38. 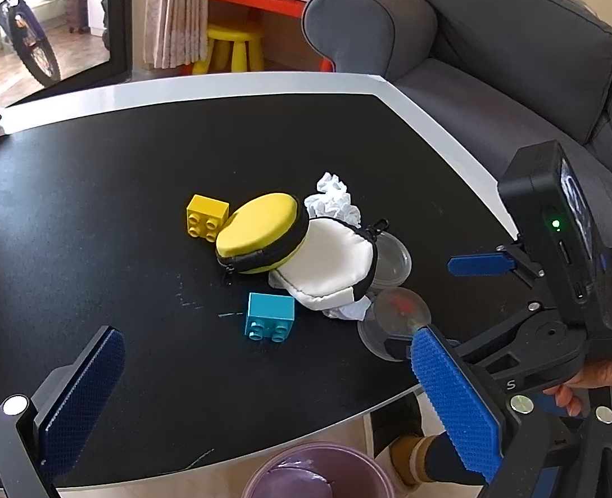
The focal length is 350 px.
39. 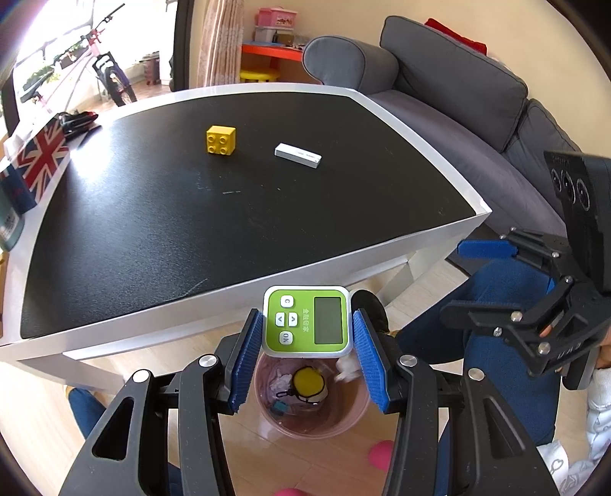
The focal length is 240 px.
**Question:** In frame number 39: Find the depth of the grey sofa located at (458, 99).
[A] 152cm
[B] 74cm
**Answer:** B

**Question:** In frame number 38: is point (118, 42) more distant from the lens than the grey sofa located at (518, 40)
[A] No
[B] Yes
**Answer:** B

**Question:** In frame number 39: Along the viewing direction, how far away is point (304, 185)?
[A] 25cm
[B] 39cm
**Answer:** A

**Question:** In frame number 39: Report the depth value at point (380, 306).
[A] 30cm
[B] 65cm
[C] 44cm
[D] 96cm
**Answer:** B

